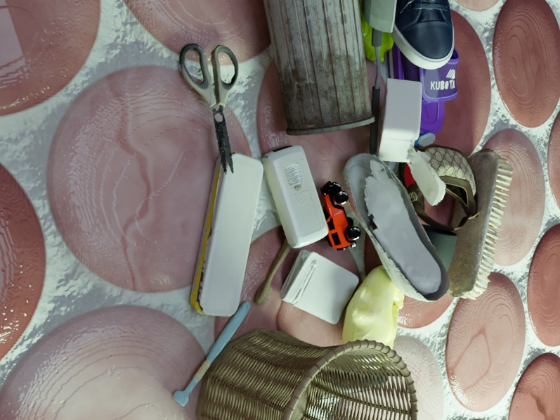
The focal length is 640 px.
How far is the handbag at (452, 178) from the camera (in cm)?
106.9
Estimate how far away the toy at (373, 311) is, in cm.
99.4
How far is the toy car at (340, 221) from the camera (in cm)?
93.3
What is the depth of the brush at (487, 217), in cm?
114.2
